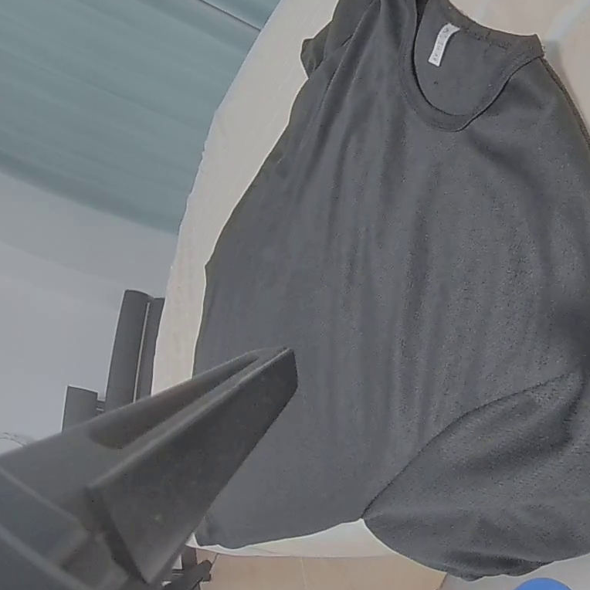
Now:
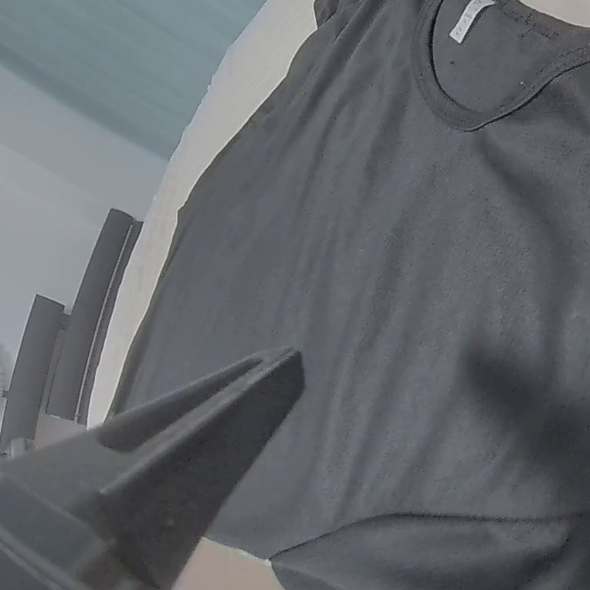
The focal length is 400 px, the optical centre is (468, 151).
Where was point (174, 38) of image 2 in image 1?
[159, 113]
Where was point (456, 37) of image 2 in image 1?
[434, 62]
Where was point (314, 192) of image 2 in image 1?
[341, 210]
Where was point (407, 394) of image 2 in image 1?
[451, 330]
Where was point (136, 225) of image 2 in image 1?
[154, 301]
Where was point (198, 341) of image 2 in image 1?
hidden
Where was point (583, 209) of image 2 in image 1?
[549, 161]
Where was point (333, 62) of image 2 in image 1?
[332, 103]
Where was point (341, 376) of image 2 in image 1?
[396, 339]
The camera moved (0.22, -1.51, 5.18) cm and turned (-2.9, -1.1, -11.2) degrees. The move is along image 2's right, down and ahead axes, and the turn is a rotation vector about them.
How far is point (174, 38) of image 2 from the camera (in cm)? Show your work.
Match in image 1: (159, 113)
Lens distortion: too large to triangulate
Depth by eye ≈ 166.9 cm
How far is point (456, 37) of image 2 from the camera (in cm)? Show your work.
Match in image 1: (434, 62)
Lens distortion: small
With the camera's turn undone = (434, 62) rotated by (2.9, 1.1, 11.2) degrees = (461, 36)
Disparity in x = 461 - 456 = 5 px, too small to triangulate
Depth by eye ≈ 22.3 cm
